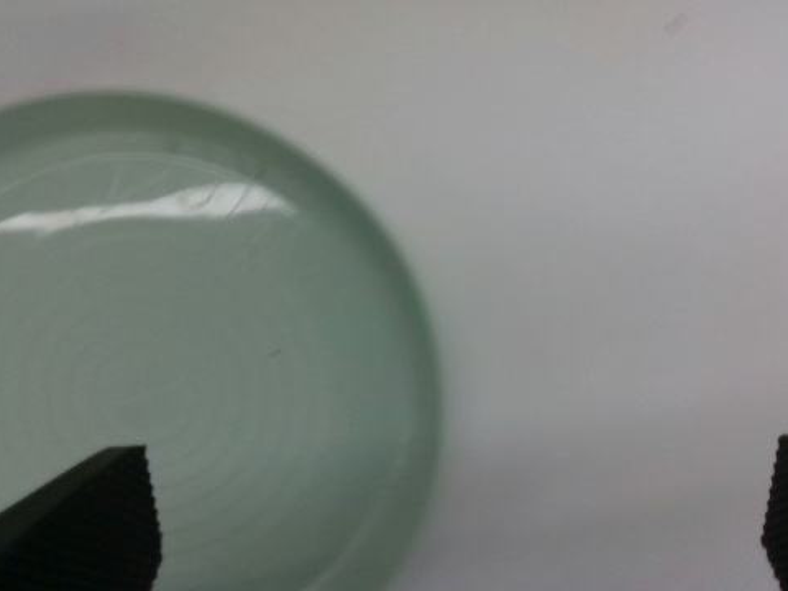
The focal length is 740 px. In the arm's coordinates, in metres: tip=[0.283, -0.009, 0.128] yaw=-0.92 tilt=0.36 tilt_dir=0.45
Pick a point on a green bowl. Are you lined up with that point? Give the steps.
Green bowl: pixel (143, 329)
Spot straight below the gripper: (435, 399)
Gap right in the picture ≈ -0.086 m
Gap up in the picture ≈ 0.020 m
Picture right, in the arm's axes = (cos(yaw), sin(yaw)) = (cos(-0.92), sin(-0.92)) = (0.606, -0.796)
Picture up, in the arm's axes = (-sin(yaw), cos(yaw)) = (0.796, 0.606)
Move = gap right × picture right + gap up × picture up = -0.086 × (0.606, -0.796) + 0.020 × (0.796, 0.606) = (-0.036, 0.081) m
Goal = tip + move = (0.283, -0.009) + (-0.036, 0.081) = (0.247, 0.072) m
Distance to move = √((-0.036)² + 0.081²) = 0.089 m
Lined up (within 0.02 m)? 0.089 ≥ 0.02, so no
